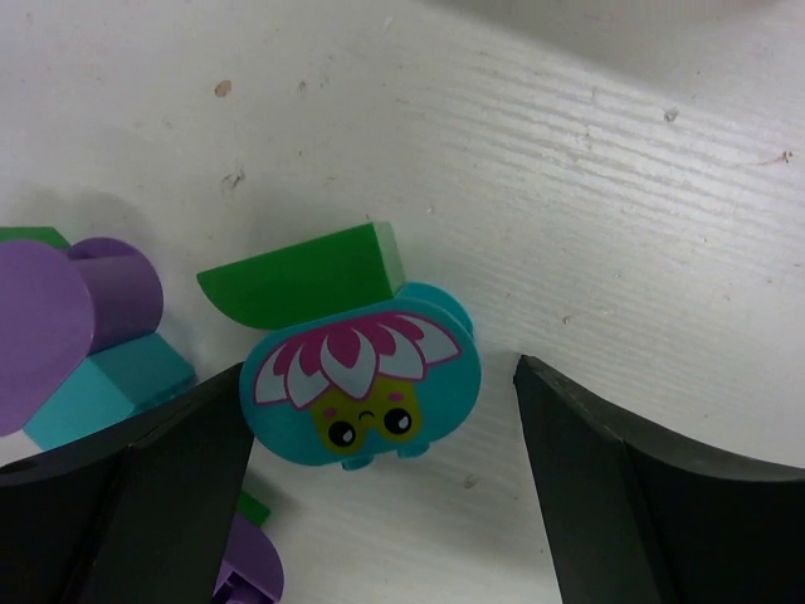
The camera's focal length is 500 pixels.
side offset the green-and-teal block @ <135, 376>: 7.2cm to the left.
